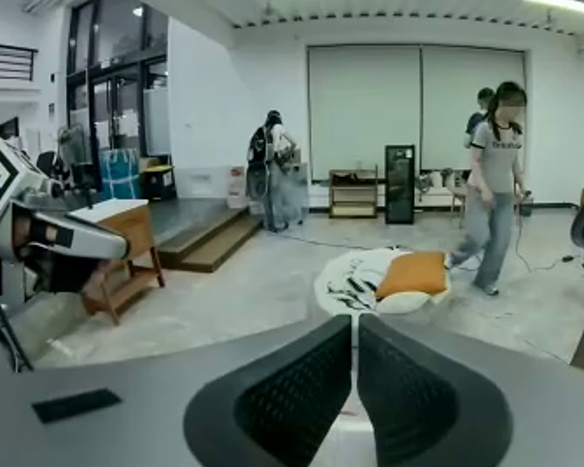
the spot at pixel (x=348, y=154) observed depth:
3.8 m
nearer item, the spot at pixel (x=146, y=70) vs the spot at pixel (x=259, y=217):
the spot at pixel (x=259, y=217)
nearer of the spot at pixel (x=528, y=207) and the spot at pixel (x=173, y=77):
the spot at pixel (x=528, y=207)
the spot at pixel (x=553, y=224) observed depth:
2.5 m
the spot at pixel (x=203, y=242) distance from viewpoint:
2.9 m
